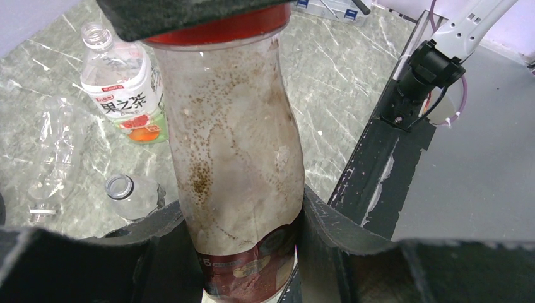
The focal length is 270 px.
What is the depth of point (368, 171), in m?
0.509
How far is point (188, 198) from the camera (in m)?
0.088
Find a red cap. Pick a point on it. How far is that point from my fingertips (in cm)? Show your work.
Where the fingertips would meet: pixel (255, 185), depth ≈ 14.9 cm
Red cap: pixel (242, 26), depth ≈ 6.5 cm
Ahead = object depth − fingertip depth = 6.5 − 14.9 = -8.4 cm
Right of the fingertips ≈ 0.0 cm
Down from the fingertips ≈ -4.8 cm
Distance = √(ahead² + right² + down²) = √((-8.4)² + 0.0² + (-4.8)²) = 9.7 cm
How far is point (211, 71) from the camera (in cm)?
7.0
